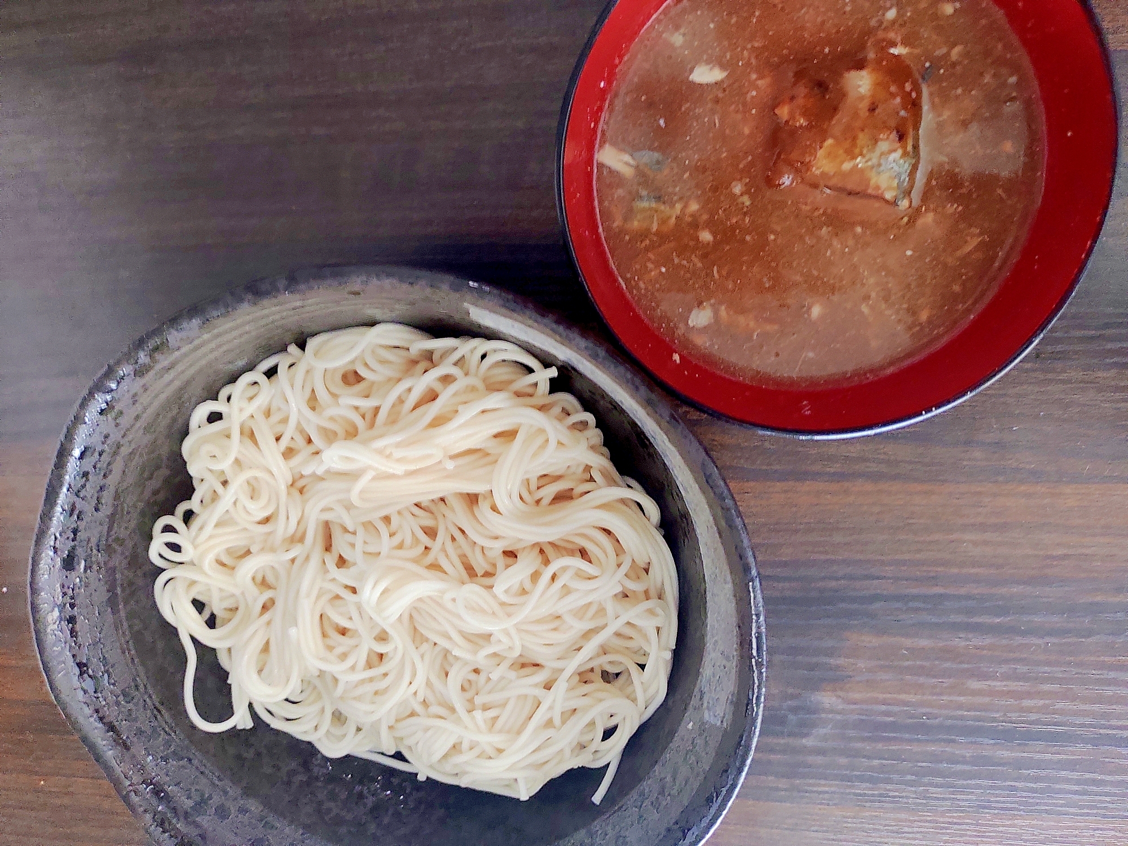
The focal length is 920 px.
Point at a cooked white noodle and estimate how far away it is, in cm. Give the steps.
Pixel: (419, 563)
Opposite edges: (185, 441), (663, 689)
Span in pixels = √((663 - 185)² + (689 - 441)²) = 539 px
Real span ≈ 14.0 cm
Depth = focal length × real span / span in pixels = 920 × 14.0 / 539 = 23.9 cm
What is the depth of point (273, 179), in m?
0.254
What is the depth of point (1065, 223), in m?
0.210
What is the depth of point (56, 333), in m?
0.262
